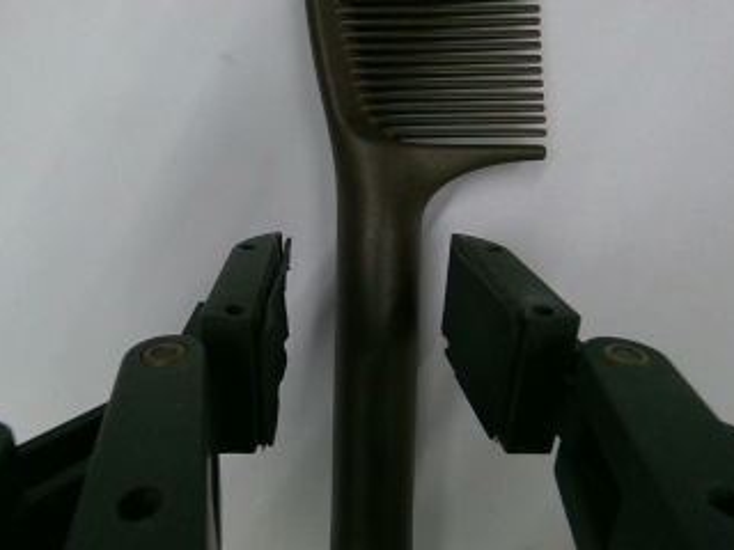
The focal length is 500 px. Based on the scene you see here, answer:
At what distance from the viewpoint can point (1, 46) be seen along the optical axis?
0.12m

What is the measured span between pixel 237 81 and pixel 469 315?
0.07 metres

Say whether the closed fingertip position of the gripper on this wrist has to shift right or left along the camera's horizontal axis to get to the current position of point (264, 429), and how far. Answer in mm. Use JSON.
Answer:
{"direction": "left", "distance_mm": 19}

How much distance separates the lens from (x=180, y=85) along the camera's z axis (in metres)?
0.11

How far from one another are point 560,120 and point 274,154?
0.205 feet

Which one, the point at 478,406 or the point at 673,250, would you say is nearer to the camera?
the point at 478,406

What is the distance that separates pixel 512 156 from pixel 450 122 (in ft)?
0.07

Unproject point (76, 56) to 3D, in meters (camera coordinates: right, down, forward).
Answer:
(-0.070, -0.053, 0.113)

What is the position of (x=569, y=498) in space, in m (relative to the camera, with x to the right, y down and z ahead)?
(0.028, 0.031, 0.071)

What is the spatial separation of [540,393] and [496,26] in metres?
0.07

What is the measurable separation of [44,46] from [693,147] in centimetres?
14.8

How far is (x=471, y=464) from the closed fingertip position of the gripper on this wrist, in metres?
0.04

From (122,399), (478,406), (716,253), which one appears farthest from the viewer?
(716,253)

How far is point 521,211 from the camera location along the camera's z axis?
4.32 inches

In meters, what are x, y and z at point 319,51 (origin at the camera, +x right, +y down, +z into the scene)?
(-0.009, -0.043, 0.094)

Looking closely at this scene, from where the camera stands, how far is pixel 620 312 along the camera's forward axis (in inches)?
4.33

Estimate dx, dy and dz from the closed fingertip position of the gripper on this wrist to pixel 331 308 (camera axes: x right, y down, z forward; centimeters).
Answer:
(-1.1, 0.1, 0.2)

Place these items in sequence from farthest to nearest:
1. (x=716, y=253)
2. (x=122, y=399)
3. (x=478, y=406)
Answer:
1. (x=716, y=253)
2. (x=478, y=406)
3. (x=122, y=399)

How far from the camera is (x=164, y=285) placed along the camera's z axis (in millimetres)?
117

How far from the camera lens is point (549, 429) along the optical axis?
7.7 centimetres

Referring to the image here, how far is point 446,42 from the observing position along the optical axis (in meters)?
0.10

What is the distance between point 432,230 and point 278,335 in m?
0.04

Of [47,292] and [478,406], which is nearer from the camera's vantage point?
[478,406]

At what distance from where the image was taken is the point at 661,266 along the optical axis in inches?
4.28

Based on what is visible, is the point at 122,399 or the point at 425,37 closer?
the point at 122,399

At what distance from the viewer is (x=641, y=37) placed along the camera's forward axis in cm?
10.5

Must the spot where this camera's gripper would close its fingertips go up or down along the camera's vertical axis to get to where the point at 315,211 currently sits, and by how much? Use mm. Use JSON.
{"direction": "up", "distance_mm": 21}
